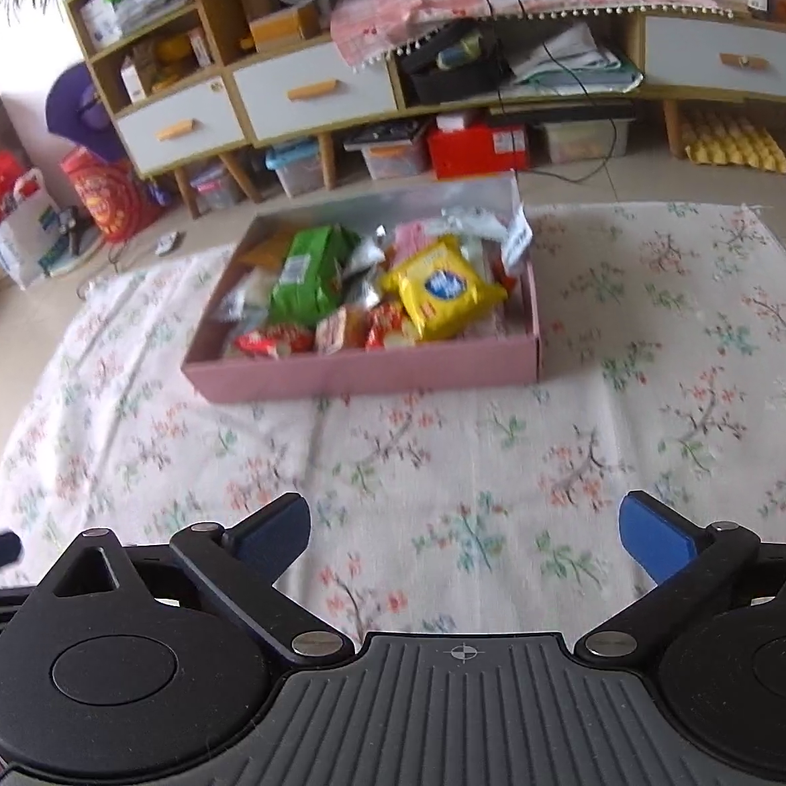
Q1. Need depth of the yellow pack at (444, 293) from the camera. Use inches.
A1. Roughly 12.6 inches from the viewpoint.

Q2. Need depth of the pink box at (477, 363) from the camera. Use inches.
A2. Roughly 12.2 inches from the viewpoint.

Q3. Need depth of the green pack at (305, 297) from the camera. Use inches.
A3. Roughly 13.9 inches from the viewpoint.

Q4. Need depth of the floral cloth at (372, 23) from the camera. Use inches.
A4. Roughly 33.1 inches from the viewpoint.

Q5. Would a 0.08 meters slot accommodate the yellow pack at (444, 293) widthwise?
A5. Yes.

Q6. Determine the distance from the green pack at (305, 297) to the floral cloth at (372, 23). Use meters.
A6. 0.833 meters

